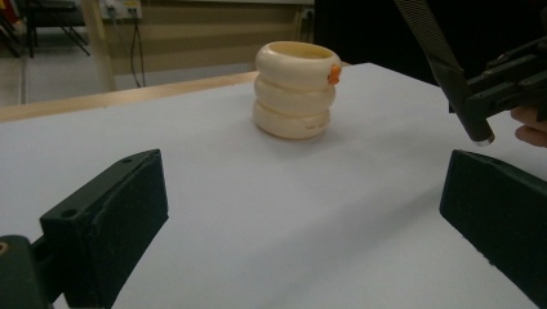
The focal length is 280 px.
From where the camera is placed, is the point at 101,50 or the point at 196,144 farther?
the point at 101,50

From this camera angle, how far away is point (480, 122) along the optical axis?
25.4 cm

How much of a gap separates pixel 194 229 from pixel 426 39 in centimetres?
23.4

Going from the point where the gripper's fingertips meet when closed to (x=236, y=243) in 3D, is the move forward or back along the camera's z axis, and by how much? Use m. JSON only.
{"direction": "forward", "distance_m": 0.102}

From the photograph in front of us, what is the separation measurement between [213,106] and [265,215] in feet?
0.74

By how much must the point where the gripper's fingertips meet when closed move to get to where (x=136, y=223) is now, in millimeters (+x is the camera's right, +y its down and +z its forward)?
(-46, 16, -38)

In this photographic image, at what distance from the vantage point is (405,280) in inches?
8.00

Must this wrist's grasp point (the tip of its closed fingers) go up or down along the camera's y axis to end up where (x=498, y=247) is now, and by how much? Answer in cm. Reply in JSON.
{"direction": "down", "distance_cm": 2.3}

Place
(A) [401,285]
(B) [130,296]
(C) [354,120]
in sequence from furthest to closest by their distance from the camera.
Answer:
(C) [354,120] → (A) [401,285] → (B) [130,296]

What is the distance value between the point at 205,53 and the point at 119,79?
48.6cm

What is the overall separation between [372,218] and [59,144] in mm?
328

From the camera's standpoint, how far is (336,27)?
1.50 meters

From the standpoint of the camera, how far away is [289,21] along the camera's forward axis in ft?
6.00

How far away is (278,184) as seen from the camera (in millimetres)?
278

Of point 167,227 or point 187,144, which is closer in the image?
point 167,227

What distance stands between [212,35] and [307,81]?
1.47m

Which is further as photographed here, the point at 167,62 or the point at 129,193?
the point at 167,62

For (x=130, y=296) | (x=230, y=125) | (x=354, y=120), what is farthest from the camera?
(x=354, y=120)

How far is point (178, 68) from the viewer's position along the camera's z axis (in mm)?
1579

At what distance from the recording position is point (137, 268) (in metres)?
0.19

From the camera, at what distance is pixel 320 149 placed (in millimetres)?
339

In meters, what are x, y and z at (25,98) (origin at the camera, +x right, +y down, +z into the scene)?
(-1.631, -0.371, 1.825)

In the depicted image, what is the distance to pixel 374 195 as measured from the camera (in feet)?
0.92

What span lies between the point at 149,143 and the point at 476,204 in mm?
309

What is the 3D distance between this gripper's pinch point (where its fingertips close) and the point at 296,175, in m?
0.18

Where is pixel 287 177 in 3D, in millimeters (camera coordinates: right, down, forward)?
(14, 23, 290)

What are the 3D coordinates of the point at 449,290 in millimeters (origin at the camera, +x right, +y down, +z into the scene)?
(127, 98, 199)
